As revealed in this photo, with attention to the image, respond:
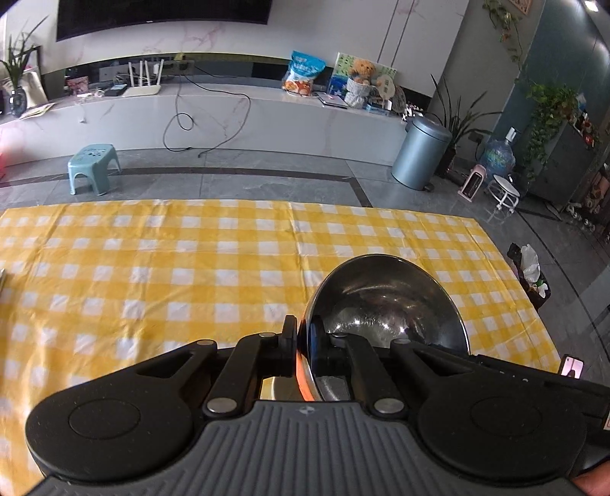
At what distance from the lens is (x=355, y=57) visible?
1.353 m

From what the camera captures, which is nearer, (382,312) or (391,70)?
(382,312)

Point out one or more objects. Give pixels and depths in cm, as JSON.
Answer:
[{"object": "grey bin", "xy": [417, 152], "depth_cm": 143.6}, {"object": "black bag", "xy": [530, 275], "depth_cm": 85.6}, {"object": "teal stool", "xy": [93, 165], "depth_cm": 89.5}, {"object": "yellow checked tablecloth", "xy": [190, 267], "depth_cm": 38.1}, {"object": "shiny steel bowl", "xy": [385, 301], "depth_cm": 19.7}, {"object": "low white TV bench", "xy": [228, 114], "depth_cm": 127.0}]

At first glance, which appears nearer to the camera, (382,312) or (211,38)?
(382,312)

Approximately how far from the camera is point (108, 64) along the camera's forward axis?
1038mm

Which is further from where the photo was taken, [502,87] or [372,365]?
[502,87]

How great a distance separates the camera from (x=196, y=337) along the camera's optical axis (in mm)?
313

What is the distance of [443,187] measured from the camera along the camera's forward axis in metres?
1.730

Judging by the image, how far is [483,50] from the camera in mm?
1334

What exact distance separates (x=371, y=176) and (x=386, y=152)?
0.230 meters

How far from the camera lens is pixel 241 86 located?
1338 mm

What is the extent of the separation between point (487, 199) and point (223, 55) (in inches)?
81.25

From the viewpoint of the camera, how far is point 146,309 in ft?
1.046

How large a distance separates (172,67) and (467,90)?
6.428 ft

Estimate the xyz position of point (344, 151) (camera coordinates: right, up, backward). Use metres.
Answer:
(0.227, 0.602, -1.575)

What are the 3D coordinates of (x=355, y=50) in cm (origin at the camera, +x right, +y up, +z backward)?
(28.6, 118.2, -132.7)

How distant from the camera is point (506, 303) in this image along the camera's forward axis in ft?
1.569

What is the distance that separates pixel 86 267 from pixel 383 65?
177.1 centimetres
